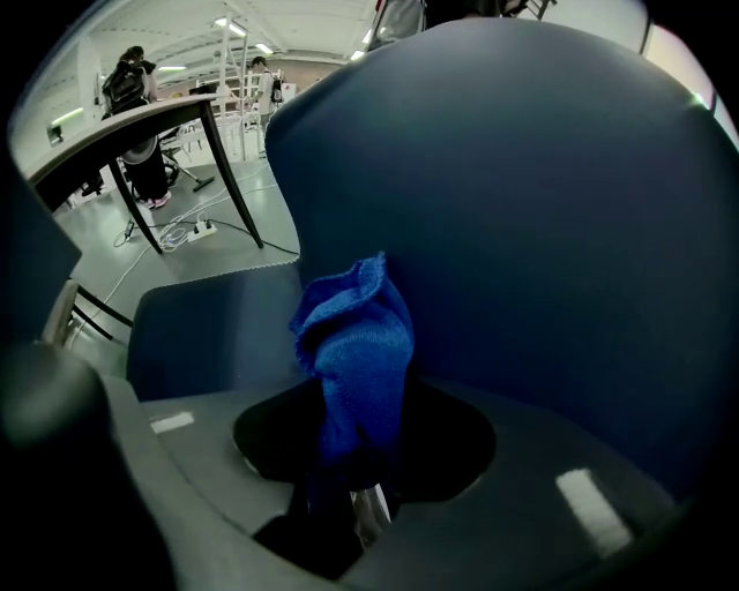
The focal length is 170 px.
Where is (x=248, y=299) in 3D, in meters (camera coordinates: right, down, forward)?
(-0.214, 0.018, 0.276)

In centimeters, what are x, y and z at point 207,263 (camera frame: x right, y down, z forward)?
(-86.0, -13.7, 72.8)

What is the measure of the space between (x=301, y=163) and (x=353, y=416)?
21.8 cm

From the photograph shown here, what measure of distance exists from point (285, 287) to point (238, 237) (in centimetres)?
89.8

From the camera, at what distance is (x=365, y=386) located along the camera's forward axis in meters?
0.073

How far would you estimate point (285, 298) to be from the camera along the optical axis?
28.7 centimetres

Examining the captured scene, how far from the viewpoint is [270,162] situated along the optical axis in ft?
0.617

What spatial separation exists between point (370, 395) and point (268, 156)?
289 millimetres

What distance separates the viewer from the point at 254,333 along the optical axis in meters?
0.248

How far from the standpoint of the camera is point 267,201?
3.722ft

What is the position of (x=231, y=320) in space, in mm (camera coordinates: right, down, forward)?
(-235, 53, 252)

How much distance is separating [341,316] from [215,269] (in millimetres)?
1014

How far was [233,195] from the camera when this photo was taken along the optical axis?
0.559 meters

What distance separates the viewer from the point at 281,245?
36.80 inches

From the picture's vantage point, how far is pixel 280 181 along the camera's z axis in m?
0.201

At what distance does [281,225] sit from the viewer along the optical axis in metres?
1.030
